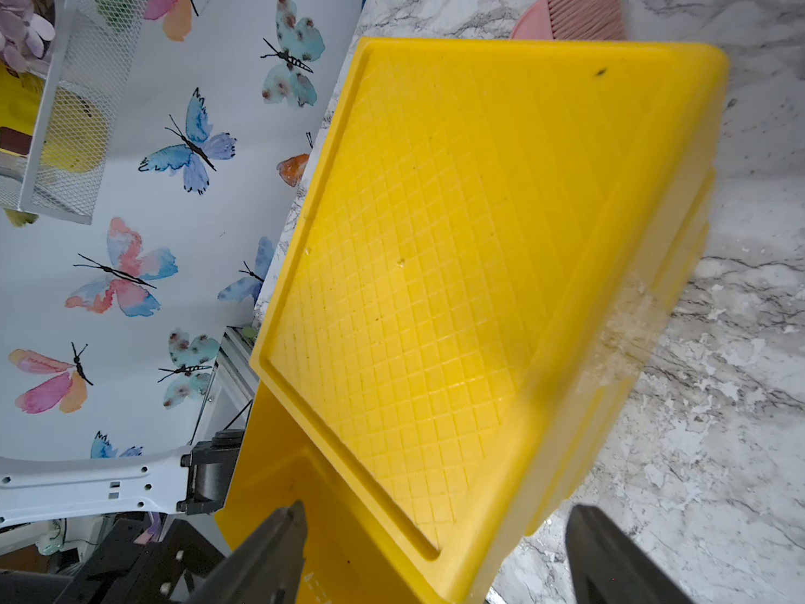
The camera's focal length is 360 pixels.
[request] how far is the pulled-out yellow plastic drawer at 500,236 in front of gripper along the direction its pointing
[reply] 3.4 inches
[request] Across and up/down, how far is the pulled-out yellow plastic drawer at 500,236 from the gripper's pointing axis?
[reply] right: 1.2 inches and up: 2.0 inches
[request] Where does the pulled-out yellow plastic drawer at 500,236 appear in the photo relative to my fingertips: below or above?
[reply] above
